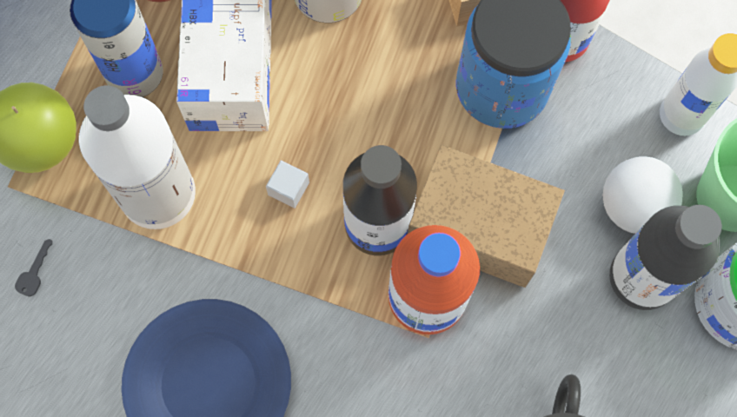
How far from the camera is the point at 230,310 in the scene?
0.919 meters

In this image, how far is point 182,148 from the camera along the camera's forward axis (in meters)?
0.973

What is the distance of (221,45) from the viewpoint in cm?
92.4

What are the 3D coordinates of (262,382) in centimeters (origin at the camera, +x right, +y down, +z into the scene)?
(-9.0, 14.7, 90.8)

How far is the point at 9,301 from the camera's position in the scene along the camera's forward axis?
93.4 cm

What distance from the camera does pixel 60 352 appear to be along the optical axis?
0.922 meters

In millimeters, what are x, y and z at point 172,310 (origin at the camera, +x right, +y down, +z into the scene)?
(-166, 87, 917)

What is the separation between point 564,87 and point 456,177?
0.537 feet

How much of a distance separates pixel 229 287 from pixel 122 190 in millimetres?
145

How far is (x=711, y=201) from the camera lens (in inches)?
36.15

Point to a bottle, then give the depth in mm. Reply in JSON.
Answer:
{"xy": [378, 200], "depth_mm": 822}

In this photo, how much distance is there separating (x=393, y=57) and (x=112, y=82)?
10.03 inches

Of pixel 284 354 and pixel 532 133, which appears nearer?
pixel 284 354

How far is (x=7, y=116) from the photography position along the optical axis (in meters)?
0.904

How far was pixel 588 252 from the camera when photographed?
0.950m

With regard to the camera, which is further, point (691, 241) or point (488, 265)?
point (488, 265)

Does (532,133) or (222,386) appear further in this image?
(532,133)

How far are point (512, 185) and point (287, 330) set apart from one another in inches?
9.00
